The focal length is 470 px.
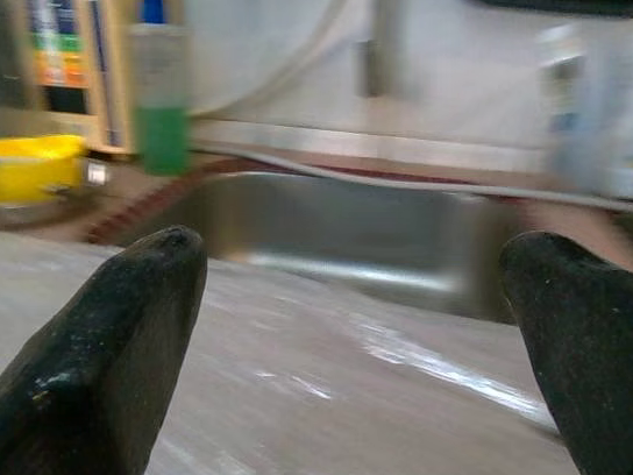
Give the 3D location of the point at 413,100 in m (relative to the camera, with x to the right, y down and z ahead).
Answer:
(0.132, -0.186, 0.634)

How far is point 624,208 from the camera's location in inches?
20.33

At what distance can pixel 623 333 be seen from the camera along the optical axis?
0.066 m

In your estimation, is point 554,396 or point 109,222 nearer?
point 554,396

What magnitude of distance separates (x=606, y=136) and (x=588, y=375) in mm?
568

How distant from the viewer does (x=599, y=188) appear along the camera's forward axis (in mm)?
540

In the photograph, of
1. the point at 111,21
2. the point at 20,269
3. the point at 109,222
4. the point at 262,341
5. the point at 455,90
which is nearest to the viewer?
the point at 262,341

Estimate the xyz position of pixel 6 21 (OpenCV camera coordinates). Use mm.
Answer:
(-338, -235, 495)

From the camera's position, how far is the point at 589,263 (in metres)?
0.079

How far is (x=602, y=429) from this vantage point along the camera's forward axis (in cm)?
7.1

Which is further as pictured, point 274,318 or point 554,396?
point 274,318

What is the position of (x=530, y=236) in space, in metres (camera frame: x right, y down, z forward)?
(0.044, 0.000, 0.096)

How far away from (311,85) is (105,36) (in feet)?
0.887

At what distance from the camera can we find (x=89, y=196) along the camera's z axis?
451mm

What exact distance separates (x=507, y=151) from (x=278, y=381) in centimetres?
53.2

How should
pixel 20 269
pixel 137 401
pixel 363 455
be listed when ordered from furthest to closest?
pixel 20 269
pixel 363 455
pixel 137 401

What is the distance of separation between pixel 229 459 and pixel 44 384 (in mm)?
150

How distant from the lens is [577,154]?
1.707 ft

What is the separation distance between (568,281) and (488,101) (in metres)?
0.600

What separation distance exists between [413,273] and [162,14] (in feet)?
1.440

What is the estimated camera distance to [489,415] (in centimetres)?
21.3

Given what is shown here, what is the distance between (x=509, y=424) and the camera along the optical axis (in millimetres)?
209

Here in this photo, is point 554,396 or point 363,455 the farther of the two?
point 363,455
